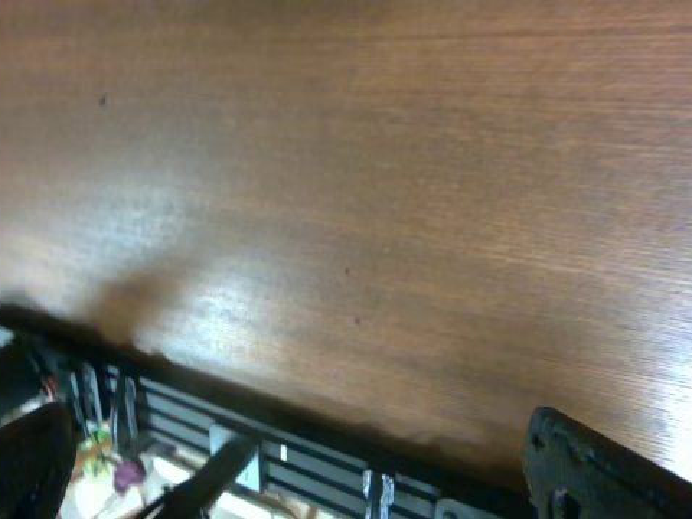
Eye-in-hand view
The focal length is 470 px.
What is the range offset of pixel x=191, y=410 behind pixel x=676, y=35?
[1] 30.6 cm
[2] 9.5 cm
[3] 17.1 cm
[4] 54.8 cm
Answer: [3]
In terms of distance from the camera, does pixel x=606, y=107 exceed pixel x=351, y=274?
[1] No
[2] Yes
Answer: [1]
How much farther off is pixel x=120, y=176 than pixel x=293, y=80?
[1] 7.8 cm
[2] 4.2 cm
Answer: [1]
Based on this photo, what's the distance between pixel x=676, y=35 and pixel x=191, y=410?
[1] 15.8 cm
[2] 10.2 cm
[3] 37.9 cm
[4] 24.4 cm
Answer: [3]
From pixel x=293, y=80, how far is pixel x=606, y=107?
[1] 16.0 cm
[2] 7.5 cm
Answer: [1]
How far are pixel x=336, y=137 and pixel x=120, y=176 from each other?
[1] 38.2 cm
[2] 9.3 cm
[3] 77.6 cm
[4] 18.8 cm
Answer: [4]
